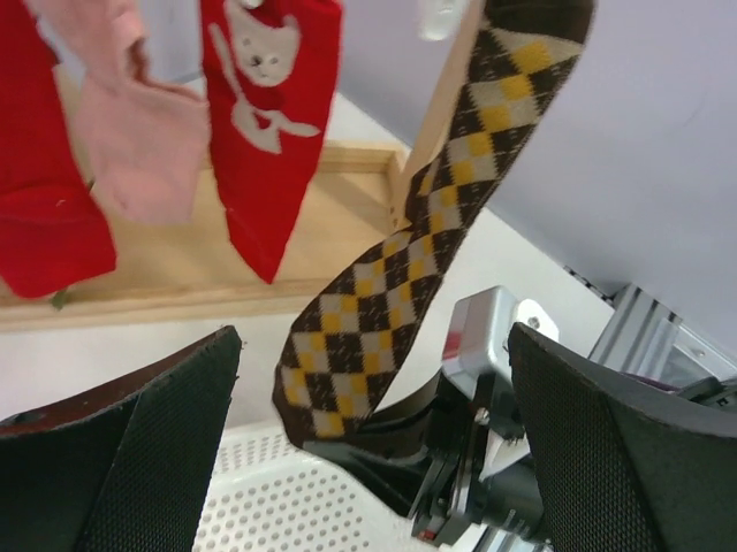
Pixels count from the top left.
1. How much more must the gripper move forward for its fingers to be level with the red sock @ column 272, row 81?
133 mm
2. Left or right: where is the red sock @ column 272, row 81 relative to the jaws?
Left
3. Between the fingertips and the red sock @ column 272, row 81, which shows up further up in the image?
The red sock @ column 272, row 81
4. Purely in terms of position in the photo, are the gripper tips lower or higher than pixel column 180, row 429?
Higher
